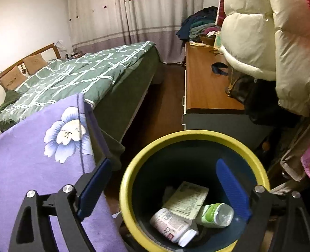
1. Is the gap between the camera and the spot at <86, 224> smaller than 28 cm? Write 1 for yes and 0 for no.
1
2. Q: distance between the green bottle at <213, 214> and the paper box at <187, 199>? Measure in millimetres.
73
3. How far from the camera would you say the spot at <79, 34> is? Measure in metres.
2.477
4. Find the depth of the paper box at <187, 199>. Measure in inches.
11.4
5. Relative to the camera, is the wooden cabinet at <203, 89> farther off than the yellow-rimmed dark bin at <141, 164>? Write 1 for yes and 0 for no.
1
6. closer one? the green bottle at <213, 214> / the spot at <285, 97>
spot at <285, 97>
